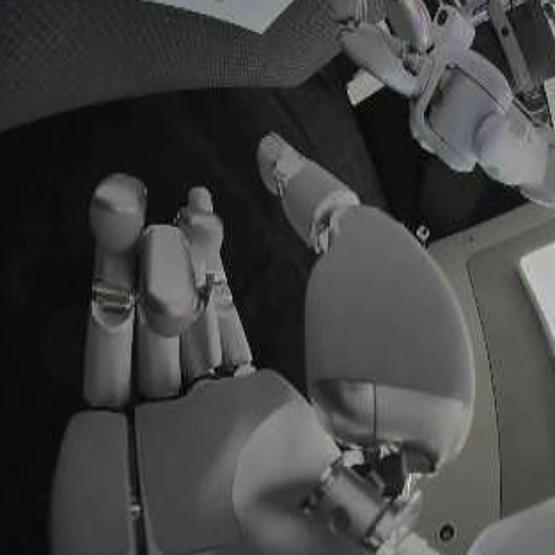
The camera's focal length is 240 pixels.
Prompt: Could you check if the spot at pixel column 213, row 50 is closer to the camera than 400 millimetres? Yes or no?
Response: yes

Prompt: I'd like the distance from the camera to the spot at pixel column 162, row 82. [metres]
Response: 0.272 metres

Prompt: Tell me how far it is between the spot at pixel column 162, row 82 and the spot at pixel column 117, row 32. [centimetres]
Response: 13.5 centimetres

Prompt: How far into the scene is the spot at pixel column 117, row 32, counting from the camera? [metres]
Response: 0.144 metres

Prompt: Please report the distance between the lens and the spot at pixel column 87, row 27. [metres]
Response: 0.114 metres

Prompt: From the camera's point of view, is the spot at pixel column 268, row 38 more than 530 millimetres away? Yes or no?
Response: no

